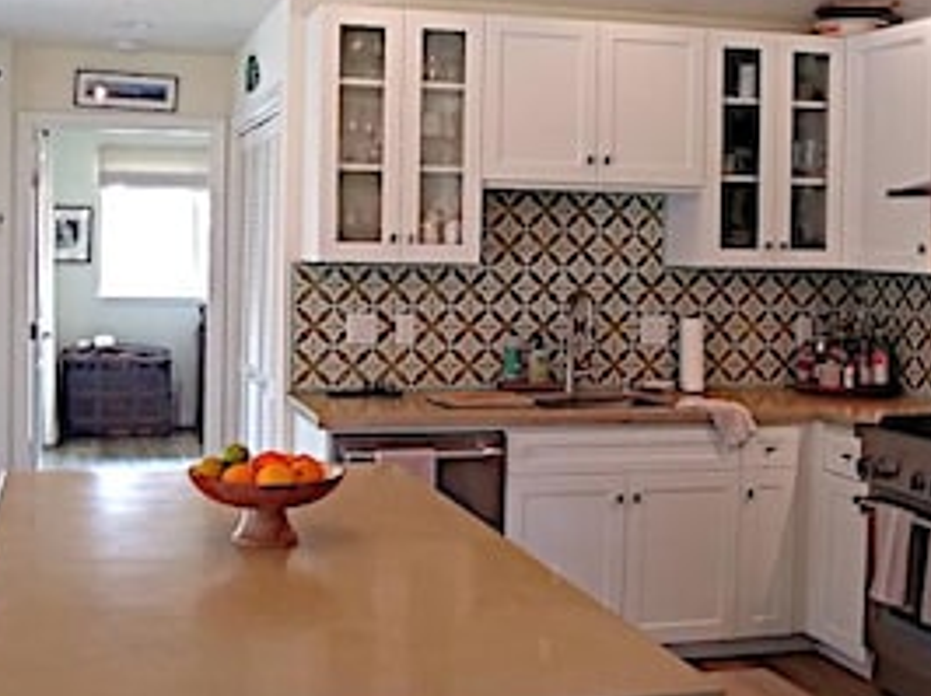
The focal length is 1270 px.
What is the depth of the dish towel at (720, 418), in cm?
439.1
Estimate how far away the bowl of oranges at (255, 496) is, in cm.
238.5
